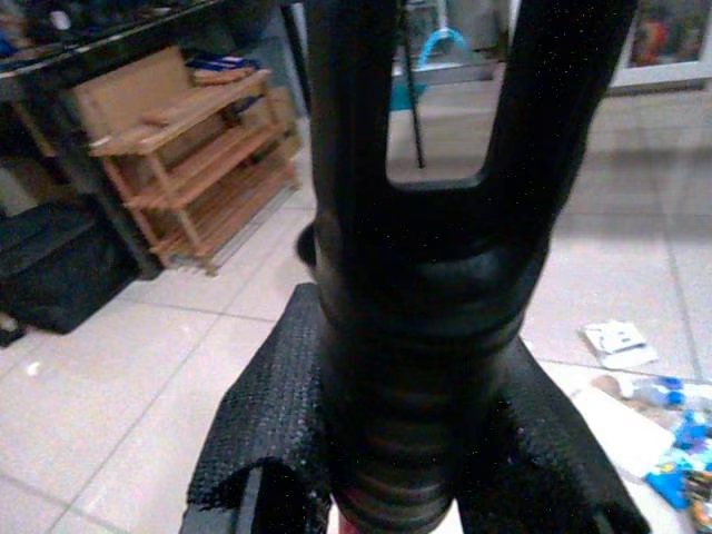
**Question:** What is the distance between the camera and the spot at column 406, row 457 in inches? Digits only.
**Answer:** 2.4

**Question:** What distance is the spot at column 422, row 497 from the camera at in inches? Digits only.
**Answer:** 2.7

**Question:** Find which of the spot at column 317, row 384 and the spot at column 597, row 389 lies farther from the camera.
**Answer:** spot at column 597, row 389

